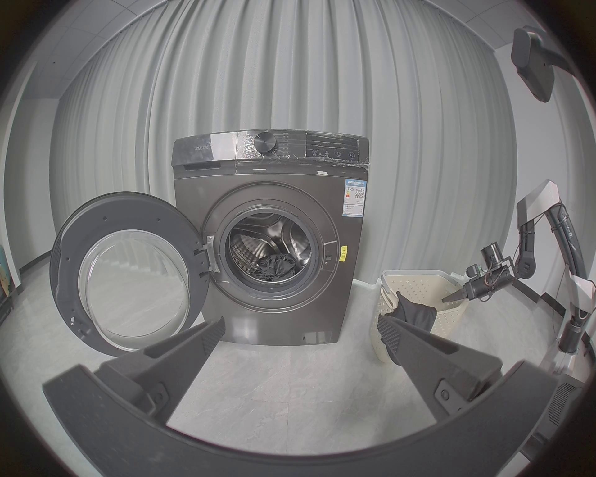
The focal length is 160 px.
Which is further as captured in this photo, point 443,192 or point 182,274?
point 443,192

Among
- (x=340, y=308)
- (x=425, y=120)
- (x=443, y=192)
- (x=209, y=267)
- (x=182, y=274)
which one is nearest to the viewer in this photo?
(x=182, y=274)

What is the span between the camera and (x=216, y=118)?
787mm

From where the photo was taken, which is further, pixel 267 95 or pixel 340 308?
pixel 267 95

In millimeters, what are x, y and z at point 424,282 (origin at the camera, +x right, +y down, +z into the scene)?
(636, 225, 665)

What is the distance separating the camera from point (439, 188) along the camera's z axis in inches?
35.29

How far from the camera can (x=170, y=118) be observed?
2.403ft

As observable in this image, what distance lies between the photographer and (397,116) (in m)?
0.74

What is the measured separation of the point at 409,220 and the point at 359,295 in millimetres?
624

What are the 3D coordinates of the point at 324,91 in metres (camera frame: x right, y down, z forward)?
(0.151, -0.832, 0.713)

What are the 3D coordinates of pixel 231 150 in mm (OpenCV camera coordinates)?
(-185, -240, 392)

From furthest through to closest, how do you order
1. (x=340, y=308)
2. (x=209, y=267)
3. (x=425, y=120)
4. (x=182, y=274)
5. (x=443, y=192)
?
(x=443, y=192) > (x=425, y=120) > (x=340, y=308) > (x=209, y=267) > (x=182, y=274)

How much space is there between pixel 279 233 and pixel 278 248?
77 millimetres

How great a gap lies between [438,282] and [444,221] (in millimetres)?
633

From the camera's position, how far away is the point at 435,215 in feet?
3.21

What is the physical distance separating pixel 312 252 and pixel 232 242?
0.30 meters

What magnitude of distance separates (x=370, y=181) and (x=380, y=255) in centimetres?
50.9

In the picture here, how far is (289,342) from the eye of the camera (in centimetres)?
65.1

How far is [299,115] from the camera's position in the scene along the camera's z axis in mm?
798

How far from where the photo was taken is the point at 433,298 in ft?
2.16

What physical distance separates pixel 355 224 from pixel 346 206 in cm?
6.3

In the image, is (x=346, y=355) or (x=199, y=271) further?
(x=346, y=355)

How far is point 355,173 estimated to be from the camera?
43.3cm
